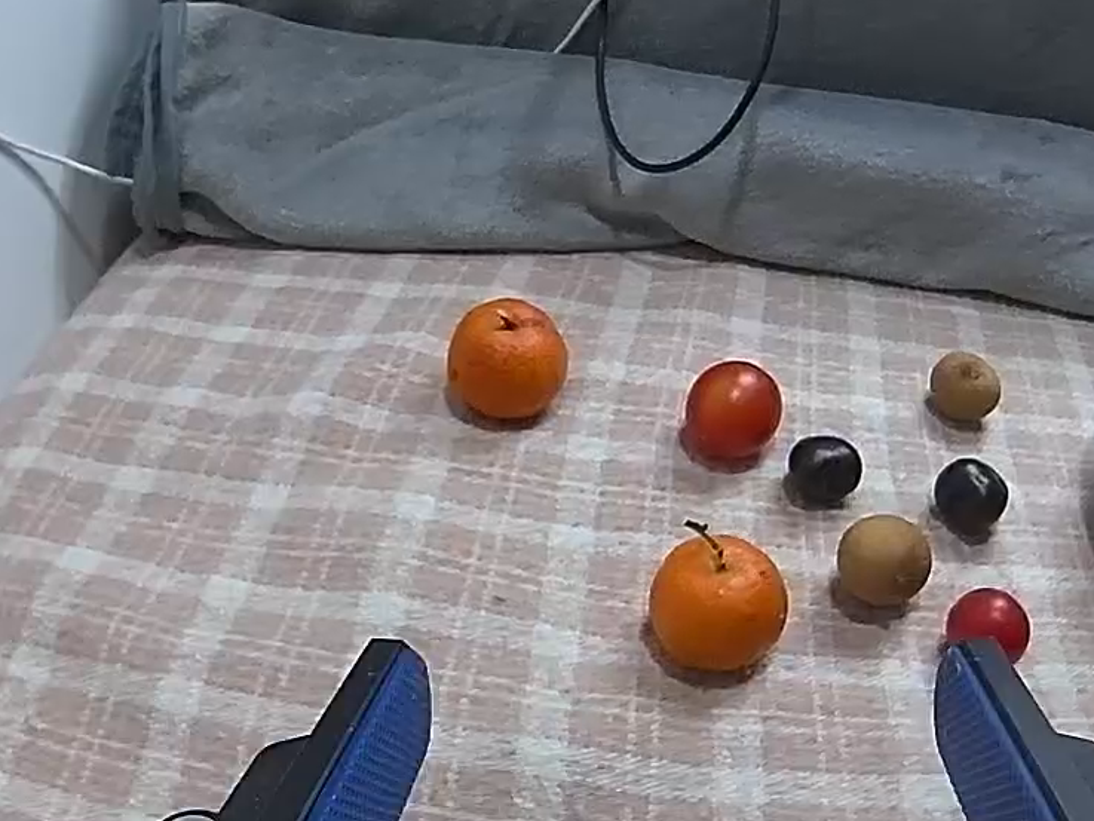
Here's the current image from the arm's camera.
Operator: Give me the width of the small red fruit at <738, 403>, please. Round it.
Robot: 3 centimetres
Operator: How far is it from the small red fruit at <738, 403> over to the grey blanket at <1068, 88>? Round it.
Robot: 25 centimetres
